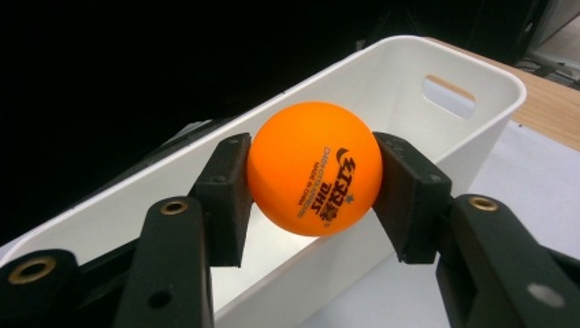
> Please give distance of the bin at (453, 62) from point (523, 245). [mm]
roughly 166 mm
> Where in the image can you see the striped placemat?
can't see any striped placemat
